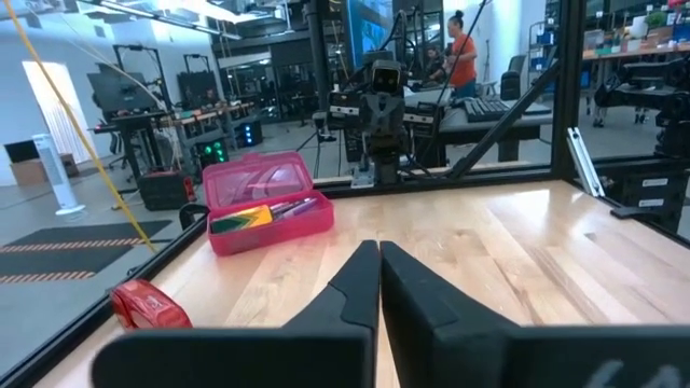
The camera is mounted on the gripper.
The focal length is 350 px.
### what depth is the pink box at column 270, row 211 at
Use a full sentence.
Measured from the camera, the pink box at column 270, row 211 is 0.62 m away.

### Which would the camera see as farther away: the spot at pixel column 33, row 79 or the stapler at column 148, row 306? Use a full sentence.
Of the pair the spot at pixel column 33, row 79 and the stapler at column 148, row 306, the one farther out is the spot at pixel column 33, row 79.

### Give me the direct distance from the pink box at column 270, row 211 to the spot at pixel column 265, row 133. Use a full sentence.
The spot at pixel column 265, row 133 lies at a distance from the pink box at column 270, row 211 of about 4.46 m.

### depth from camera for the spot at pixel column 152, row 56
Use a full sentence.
From where the picture was taken, the spot at pixel column 152, row 56 is about 4.39 m away.

